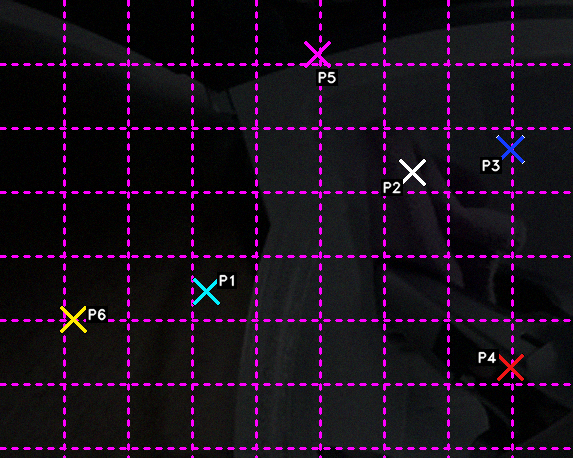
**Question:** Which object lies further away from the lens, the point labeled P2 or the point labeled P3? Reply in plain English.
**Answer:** The point labeled P3 sits farther back.

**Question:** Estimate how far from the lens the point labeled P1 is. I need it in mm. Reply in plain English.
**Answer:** Its depth is about 126 mm.

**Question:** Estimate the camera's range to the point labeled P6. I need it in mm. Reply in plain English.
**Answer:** It's about 65 mm away.

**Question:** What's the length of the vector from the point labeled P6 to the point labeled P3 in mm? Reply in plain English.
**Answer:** The distance is about 395 mm.

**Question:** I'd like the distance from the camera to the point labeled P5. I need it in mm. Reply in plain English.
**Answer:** About 117 mm.

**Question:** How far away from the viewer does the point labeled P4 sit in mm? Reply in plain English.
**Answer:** 101 mm.

